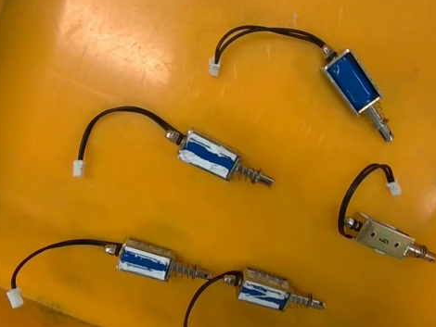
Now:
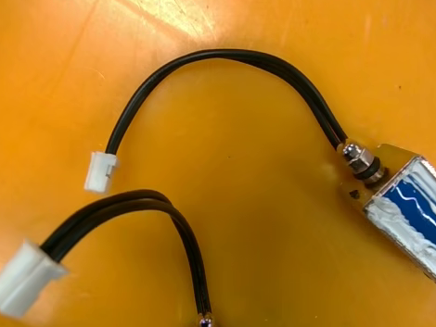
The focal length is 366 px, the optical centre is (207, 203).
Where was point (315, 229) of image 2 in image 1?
[175, 169]
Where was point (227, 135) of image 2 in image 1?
[129, 134]
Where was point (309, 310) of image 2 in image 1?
[182, 207]
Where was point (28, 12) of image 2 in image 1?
[41, 96]
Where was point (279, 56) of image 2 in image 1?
[143, 98]
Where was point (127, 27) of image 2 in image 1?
[80, 96]
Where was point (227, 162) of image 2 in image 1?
[131, 145]
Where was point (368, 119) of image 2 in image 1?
[187, 118]
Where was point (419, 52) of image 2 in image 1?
[202, 87]
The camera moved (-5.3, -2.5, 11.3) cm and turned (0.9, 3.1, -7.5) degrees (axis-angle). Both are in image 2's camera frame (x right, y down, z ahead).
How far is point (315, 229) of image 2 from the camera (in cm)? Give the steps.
In image 1: (175, 169)
Lens distortion: small
Without the rotation = (175, 169) rotated by (-0.9, -3.1, 7.5) degrees = (159, 169)
Disparity in x = 159 - 315 = -156 px
Pixels from centre = 159 - 207 = -48 px
Depth = (focal length × move right - pixels from centre × move ahead) / disparity = (366 × (-5.3) - (-48) × 11.3) / (-156) = (-1939.8 - (-542.4)) / (-156) = -1397.4 / (-156) = 9.0 cm
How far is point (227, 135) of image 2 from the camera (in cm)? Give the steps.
In image 1: (129, 134)
Lens distortion: small
Without the rotation = (129, 134) rotated by (-0.9, -3.1, 7.5) degrees = (118, 128)
Disparity in x = 118 - 227 = -109 px
Pixels from centre = 118 - 207 = -89 px
Depth = (focal length × move right - pixels from centre × move ahead) / disparity = (366 × (-5.3) - (-89) × 11.3) / (-109) = (-1939.8 - (-1005.7)) / (-109) = -934.1 / (-109) = 8.6 cm
